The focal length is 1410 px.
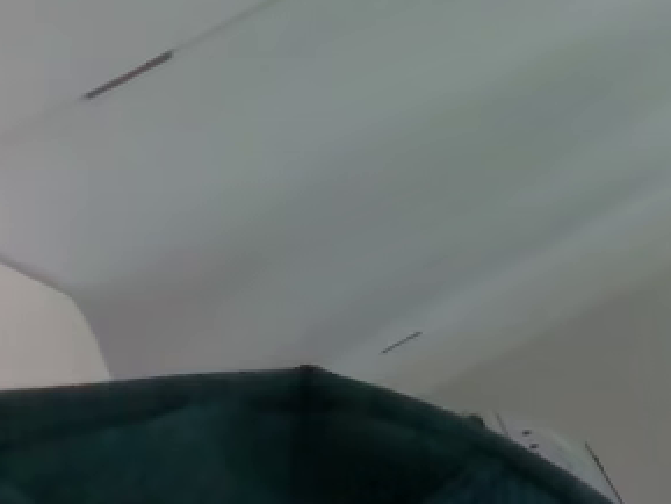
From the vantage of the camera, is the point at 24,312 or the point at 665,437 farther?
the point at 665,437

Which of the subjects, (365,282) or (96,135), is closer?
(96,135)

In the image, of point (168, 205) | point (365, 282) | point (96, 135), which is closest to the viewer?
point (96, 135)

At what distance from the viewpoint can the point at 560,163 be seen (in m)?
0.99

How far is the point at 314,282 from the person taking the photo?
39.67 inches

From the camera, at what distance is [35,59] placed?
0.59 meters

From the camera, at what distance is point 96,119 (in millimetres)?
657

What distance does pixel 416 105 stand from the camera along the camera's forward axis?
31.06 inches

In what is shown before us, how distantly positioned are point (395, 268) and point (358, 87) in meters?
0.34

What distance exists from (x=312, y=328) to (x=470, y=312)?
0.21m

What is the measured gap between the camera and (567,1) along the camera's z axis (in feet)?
2.43

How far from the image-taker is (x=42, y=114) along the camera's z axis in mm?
635

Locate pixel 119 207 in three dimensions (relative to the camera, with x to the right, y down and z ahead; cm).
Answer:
(-11.3, -2.4, 75.8)

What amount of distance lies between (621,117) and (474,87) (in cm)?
19.5

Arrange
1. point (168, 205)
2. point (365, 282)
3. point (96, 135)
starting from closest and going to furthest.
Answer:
point (96, 135) < point (168, 205) < point (365, 282)

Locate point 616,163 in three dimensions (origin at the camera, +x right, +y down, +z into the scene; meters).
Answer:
(0.210, -0.065, 1.045)

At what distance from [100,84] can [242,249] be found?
277mm

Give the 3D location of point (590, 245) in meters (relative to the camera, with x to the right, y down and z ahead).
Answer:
(0.223, -0.005, 1.229)

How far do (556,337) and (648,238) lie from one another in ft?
0.70

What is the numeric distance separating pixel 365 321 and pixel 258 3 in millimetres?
566

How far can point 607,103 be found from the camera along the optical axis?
911 millimetres

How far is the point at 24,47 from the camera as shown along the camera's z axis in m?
0.58
